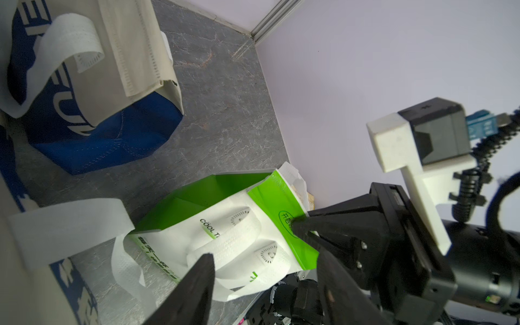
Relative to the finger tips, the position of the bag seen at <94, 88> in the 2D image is higher.
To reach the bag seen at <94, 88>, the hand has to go left.
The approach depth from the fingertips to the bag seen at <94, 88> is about 8.7 cm.
